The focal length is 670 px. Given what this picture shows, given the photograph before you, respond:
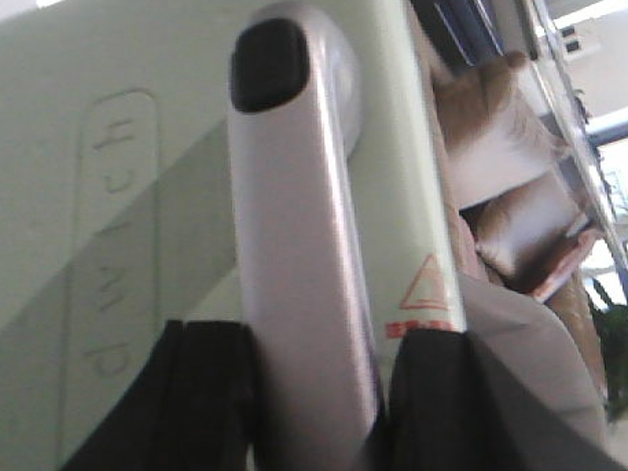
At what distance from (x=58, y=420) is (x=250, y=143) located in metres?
0.094

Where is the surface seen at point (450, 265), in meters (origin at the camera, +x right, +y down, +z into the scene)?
(0.031, 0.007, 0.153)

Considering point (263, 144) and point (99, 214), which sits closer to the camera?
point (263, 144)

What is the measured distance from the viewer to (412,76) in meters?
0.161

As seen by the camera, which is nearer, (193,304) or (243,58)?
(243,58)

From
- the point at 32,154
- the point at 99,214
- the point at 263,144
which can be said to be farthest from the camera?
the point at 32,154

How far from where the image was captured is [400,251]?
14.3cm

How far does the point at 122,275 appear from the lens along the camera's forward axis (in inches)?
6.87

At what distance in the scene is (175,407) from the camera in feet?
0.307

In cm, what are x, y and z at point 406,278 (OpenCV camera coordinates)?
(1.9, 0.9, 14.0)

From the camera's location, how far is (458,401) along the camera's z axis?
0.329ft

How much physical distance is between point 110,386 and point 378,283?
73mm

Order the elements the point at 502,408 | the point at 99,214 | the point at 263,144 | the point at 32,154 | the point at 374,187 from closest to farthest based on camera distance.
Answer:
1. the point at 502,408
2. the point at 263,144
3. the point at 374,187
4. the point at 99,214
5. the point at 32,154

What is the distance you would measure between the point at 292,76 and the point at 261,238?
1.21 inches

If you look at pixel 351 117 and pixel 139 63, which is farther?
pixel 139 63

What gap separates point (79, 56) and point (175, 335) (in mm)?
130

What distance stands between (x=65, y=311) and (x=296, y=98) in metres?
0.096

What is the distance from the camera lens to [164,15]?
0.199 meters

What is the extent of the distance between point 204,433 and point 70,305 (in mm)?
103

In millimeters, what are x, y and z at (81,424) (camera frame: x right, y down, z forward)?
(-56, 46, 167)

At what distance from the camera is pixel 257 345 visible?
112mm

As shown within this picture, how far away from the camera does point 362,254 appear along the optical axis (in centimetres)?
14.2

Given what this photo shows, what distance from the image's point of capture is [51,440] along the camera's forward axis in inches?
6.67
